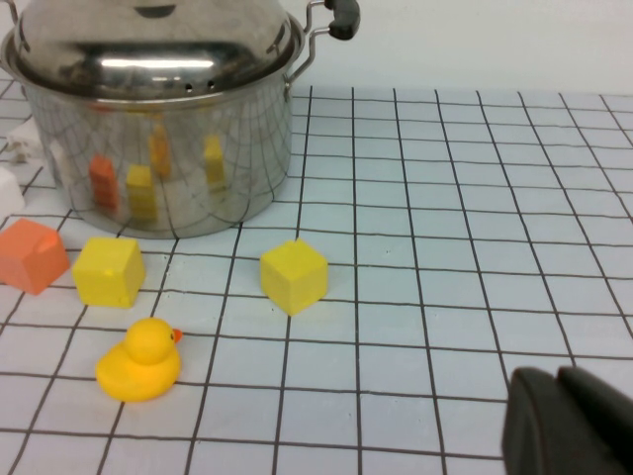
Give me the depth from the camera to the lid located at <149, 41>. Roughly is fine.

16 inches

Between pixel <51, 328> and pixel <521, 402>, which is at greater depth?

pixel <51, 328>

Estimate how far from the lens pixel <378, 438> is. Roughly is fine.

14 inches

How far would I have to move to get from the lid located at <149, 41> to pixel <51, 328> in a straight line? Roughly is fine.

8 inches

